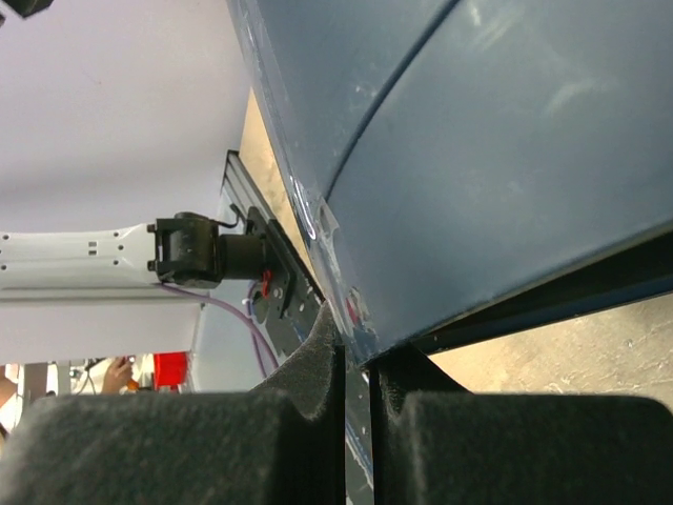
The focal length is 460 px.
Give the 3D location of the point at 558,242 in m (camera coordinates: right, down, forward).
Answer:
(0.032, -0.001, 0.063)

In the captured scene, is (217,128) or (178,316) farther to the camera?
(178,316)

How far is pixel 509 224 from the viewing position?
70mm

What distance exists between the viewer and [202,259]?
0.568 m

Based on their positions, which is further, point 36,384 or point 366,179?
point 36,384

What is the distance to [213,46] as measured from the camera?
748 mm

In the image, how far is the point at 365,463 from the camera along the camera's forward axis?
120 mm

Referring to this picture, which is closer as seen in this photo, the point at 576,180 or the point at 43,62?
the point at 576,180

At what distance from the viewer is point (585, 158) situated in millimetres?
59

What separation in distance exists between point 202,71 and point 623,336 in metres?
0.743

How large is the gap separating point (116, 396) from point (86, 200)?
881 millimetres

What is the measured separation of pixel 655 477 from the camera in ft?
0.095

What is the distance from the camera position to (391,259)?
9.1cm

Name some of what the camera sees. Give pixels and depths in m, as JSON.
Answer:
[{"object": "dark blue wall", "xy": [564, 138], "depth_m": 0.062}]

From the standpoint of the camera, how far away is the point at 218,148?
2.770 feet

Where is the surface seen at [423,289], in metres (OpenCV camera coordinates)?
(0.016, 0.007, 0.083)
